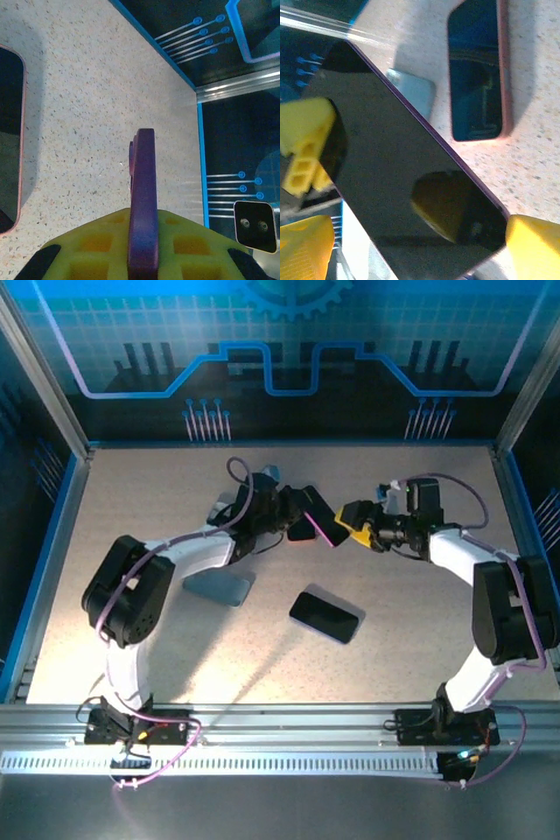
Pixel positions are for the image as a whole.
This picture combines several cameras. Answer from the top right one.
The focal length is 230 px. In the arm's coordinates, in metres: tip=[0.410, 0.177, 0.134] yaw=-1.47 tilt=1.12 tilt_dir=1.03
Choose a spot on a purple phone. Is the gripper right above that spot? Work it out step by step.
Purple phone: pixel (403, 163)
Spot straight below the gripper: (439, 223)
Gap right in the picture ≈ -0.018 m
Gap up in the picture ≈ 0.026 m
Picture right, in the arm's axes = (cos(yaw), sin(yaw)) = (cos(-1.47), sin(-1.47)) = (0.101, -0.995)
Picture up, in the arm's axes = (-sin(yaw), cos(yaw)) = (0.995, 0.101)
Move = gap right × picture right + gap up × picture up = -0.018 × (0.101, -0.995) + 0.026 × (0.995, 0.101) = (0.024, 0.021) m
Target = tip + move = (0.410, 0.177) + (0.024, 0.021) = (0.434, 0.198) m
Distance to move = √(0.024² + 0.021²) = 0.032 m
Lined up (within 0.02 m)? 0.032 ≥ 0.02, so no
